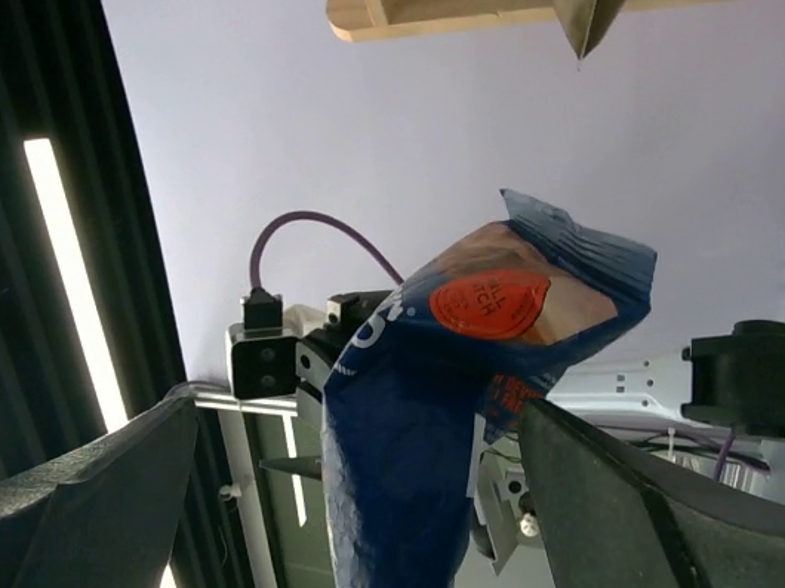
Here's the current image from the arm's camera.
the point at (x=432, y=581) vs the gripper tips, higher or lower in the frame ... lower
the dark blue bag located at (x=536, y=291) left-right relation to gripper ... right
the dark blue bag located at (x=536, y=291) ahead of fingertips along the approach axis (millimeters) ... 24
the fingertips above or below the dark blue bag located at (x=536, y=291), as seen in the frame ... below
